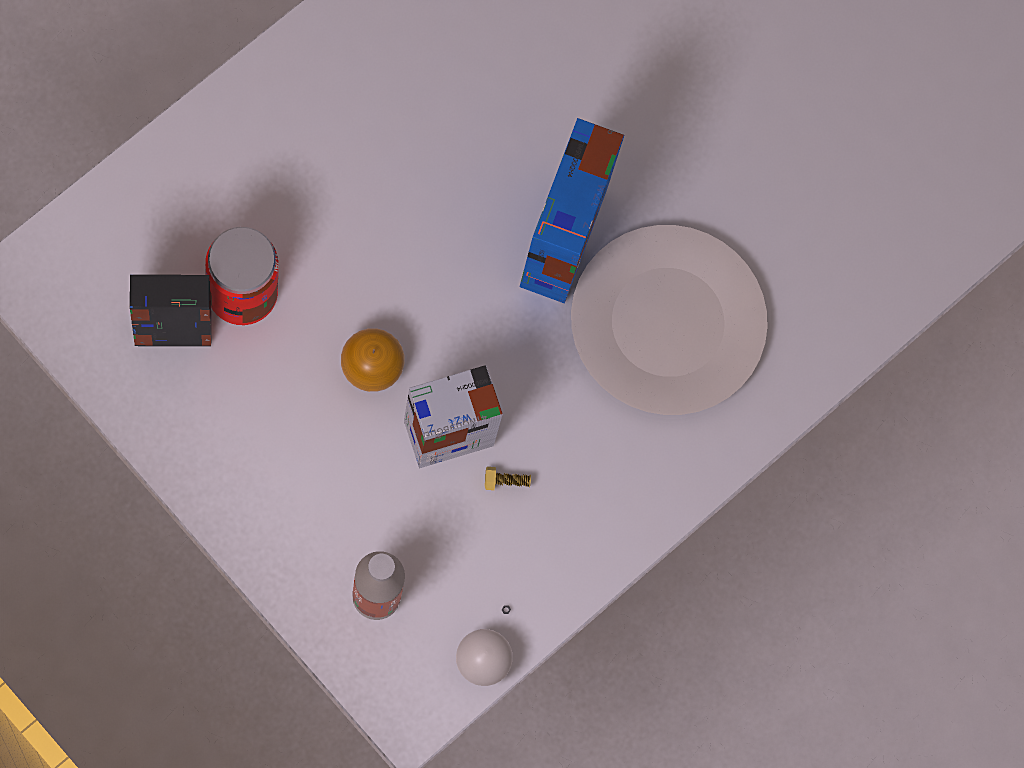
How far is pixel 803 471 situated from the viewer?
5.08 m

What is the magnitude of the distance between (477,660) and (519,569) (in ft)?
0.48

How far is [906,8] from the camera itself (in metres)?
4.30

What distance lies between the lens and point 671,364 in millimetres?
4160

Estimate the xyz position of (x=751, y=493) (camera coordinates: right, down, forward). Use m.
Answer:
(0.354, 0.162, 5.064)

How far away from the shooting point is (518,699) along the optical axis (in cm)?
496.2

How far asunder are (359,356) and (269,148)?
309 mm

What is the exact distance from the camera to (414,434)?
4054mm

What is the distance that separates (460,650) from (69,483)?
1.16 m

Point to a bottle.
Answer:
(378,585)

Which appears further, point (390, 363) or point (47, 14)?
point (47, 14)

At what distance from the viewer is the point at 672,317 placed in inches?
164.38

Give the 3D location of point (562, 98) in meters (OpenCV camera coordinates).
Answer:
(0.062, -0.353, 4.240)

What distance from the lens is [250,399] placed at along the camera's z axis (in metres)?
4.12

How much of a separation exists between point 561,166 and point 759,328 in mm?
351

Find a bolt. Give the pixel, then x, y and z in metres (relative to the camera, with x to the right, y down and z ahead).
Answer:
(504, 479), at (-0.009, 0.114, 4.094)

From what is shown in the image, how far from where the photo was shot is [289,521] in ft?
13.39
